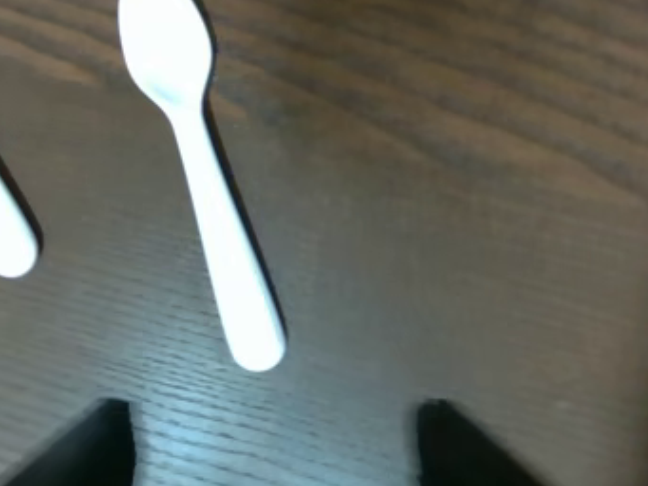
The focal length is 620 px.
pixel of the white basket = Not in this picture
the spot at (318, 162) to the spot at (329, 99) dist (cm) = 2.5
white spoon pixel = (198, 156)
